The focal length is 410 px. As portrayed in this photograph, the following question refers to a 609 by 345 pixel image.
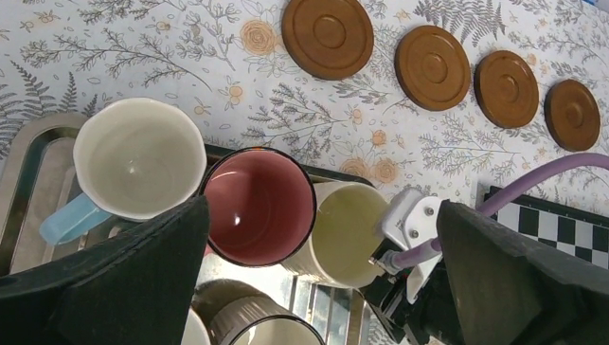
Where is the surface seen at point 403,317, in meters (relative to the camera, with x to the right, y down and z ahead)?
(0.073, 0.108, 0.300)

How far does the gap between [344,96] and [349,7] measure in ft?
0.343

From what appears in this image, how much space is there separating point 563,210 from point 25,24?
0.648 meters

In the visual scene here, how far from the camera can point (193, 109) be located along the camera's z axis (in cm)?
40.4

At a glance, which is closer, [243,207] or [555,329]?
[555,329]

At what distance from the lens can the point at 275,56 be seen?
43.8cm

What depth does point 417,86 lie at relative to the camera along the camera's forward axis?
0.487 meters

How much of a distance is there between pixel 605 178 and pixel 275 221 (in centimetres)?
54.0

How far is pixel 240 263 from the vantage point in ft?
0.955

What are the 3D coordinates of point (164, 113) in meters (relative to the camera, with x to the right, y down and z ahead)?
(-0.099, -0.042, 0.293)

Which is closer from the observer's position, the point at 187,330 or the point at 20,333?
the point at 20,333

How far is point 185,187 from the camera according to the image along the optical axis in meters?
0.294

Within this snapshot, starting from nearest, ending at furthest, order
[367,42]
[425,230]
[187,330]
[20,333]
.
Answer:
[20,333] < [425,230] < [187,330] < [367,42]

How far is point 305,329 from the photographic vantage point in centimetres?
32.3

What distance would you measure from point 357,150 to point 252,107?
0.417ft

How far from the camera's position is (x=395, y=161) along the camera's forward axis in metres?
0.476

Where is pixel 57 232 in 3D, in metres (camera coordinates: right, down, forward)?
(-0.157, 0.038, 0.268)

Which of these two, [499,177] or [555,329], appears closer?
[555,329]

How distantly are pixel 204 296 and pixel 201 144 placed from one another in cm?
14.8

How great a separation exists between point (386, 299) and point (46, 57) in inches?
13.94

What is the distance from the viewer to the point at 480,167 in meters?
0.519

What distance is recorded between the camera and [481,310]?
0.107m

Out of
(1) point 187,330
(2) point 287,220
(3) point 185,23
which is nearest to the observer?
(1) point 187,330
